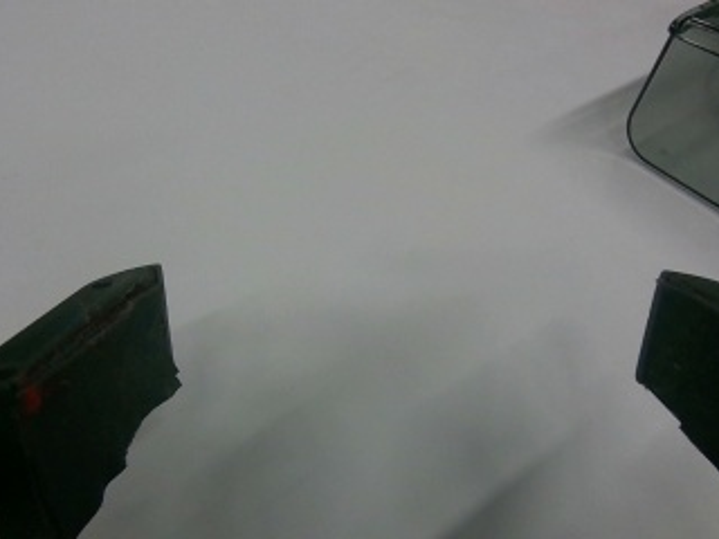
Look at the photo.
The distance between the lens and the point at (338,416) is 0.120 m.
The point at (290,135) sits 0.191 m from the camera.
Subtracting the depth of the point at (61,427) from that of the point at (533,21) gives 0.204 m.
The z-distance from the camera to the point at (16,57) is 0.219 m.
